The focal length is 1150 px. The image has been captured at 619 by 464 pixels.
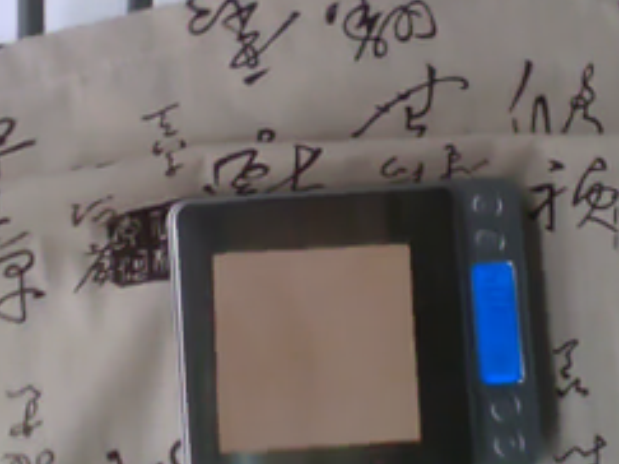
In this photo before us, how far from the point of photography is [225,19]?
0.40m

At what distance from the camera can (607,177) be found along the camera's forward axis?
39.2 centimetres

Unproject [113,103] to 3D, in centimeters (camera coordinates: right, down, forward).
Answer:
(-6.8, -4.5, 40.0)

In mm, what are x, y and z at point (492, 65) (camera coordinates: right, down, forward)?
(65, -59, 402)

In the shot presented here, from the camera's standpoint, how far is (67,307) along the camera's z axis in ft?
1.28

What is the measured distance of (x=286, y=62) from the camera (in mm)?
399

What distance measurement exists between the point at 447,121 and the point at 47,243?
14.3 centimetres

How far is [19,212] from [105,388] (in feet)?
0.22

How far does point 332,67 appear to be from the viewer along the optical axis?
0.40m

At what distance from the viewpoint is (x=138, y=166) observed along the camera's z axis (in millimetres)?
395

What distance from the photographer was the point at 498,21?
402mm

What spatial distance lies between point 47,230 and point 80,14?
80 mm

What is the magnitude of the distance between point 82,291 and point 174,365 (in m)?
0.04

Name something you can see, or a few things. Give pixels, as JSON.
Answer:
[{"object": "block", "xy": [327, 348]}]

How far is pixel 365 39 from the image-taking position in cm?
39.8
